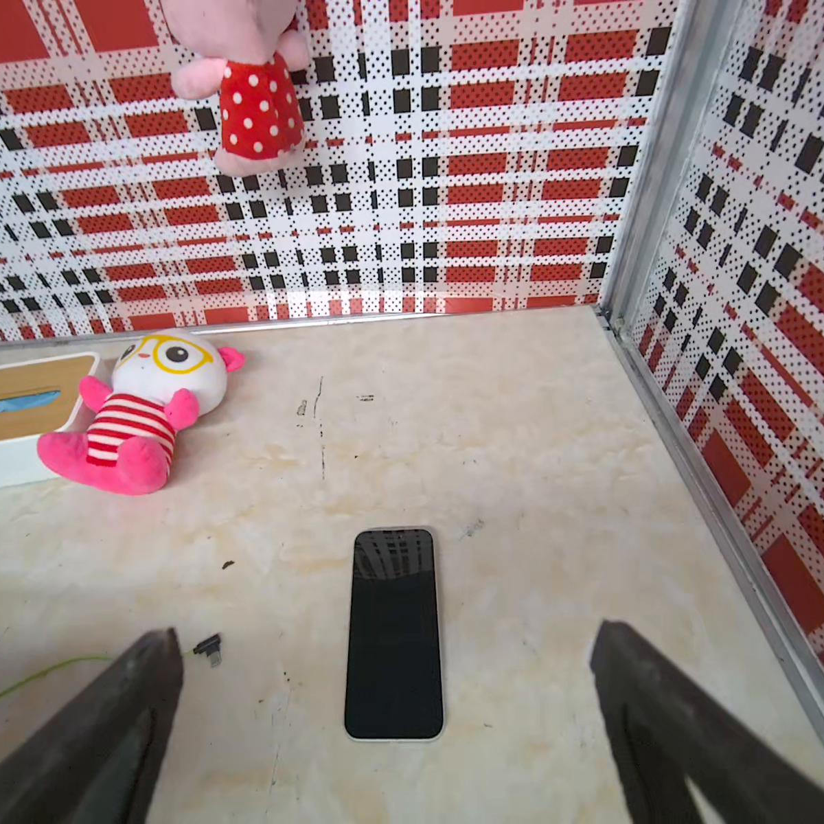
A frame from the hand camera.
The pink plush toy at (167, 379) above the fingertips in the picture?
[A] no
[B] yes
B
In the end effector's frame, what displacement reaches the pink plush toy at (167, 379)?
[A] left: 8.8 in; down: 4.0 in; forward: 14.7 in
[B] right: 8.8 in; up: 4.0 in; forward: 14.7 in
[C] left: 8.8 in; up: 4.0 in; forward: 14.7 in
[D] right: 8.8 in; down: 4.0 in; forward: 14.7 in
A
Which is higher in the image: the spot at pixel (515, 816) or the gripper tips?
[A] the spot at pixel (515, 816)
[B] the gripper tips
B
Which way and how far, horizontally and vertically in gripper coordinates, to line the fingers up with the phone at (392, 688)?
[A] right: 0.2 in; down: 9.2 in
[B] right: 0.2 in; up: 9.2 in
A
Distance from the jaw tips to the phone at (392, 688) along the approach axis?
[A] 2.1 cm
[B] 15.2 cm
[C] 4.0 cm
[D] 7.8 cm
B
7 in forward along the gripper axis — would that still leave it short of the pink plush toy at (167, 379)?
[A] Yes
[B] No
A
